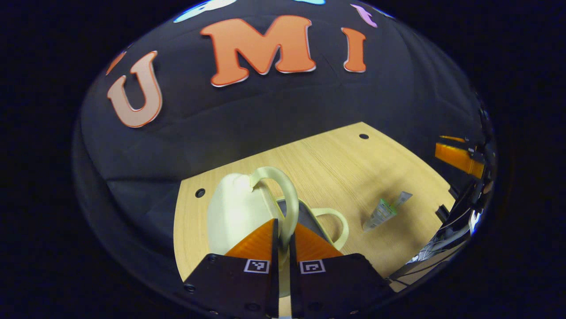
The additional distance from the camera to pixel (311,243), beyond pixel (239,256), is 20 millimeters.
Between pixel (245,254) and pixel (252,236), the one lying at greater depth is pixel (252,236).
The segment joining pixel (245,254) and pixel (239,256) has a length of 4 millimeters.
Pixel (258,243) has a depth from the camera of 84 millimeters.
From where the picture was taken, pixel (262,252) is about 73 millimeters away.
